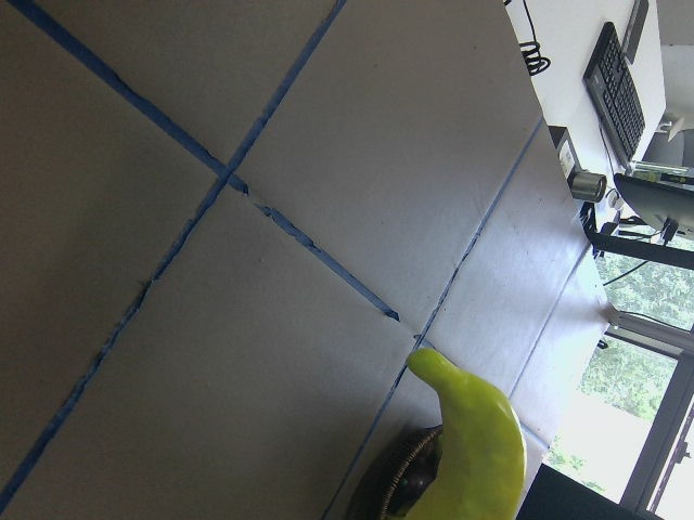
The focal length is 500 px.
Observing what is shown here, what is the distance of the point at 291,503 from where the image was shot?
23.43 inches

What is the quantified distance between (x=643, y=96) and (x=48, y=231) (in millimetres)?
1505

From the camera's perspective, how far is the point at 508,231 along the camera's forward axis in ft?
2.627

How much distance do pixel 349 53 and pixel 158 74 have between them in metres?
0.191

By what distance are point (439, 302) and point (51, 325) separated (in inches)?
19.50

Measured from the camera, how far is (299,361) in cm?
54.1

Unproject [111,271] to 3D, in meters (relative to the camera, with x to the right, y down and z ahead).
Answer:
(-0.174, 0.006, 0.370)

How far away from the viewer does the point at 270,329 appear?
0.499m

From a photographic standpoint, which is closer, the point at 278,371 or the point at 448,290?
the point at 278,371

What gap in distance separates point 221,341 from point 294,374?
11.0 cm

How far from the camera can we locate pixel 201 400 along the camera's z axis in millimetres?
461

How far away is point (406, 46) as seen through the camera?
0.527 m

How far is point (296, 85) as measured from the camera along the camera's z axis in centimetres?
44.3

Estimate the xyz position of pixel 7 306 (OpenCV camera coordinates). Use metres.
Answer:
(-0.222, 0.028, 0.328)

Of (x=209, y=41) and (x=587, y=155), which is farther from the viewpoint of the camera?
(x=587, y=155)

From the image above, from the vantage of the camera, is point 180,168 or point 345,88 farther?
point 345,88

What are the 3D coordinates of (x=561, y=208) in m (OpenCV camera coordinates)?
(0.393, -0.100, 0.929)

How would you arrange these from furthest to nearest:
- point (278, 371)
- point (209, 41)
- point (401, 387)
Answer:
point (401, 387) → point (278, 371) → point (209, 41)

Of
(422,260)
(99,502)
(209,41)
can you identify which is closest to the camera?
(209,41)

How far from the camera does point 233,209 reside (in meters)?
0.431

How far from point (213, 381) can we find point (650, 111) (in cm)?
150.5

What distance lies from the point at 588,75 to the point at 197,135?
963 millimetres

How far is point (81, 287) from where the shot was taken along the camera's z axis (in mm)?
359
